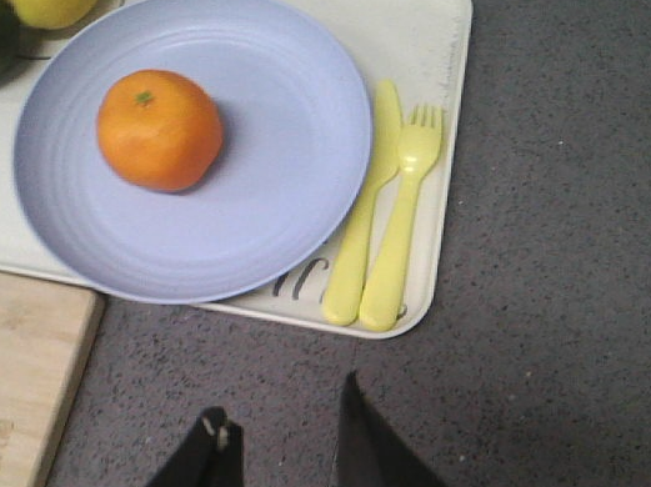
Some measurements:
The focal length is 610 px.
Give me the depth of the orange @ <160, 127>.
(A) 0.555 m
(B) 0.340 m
(B) 0.340 m
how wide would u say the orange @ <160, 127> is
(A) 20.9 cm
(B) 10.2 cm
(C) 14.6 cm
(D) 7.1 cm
(D) 7.1 cm
